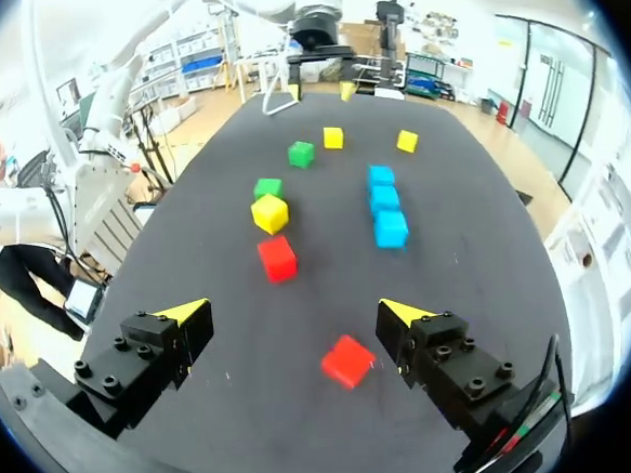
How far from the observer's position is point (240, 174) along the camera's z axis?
351 mm

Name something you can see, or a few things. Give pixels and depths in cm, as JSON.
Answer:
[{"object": "red cube", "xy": [349, 359], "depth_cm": 15.8}]

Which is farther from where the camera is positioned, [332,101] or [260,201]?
[332,101]

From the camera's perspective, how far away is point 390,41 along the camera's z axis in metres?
1.727

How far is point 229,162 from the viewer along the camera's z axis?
1.233 ft

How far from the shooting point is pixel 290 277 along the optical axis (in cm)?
23.7

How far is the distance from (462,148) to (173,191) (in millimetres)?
612

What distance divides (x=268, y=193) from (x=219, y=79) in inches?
185.49

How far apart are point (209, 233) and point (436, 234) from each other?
29.7 cm

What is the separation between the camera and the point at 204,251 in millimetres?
256

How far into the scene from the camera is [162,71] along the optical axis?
3143mm

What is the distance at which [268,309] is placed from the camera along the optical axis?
0.215 metres

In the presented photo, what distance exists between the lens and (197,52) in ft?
9.557

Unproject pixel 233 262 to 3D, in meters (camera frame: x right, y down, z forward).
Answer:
(-0.093, 0.030, 0.247)

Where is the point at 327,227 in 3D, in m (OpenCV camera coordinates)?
(0.015, -0.011, 0.280)

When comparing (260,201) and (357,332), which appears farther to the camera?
(260,201)

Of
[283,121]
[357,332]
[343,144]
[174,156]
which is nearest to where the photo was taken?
[357,332]

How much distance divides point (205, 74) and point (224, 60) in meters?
0.581
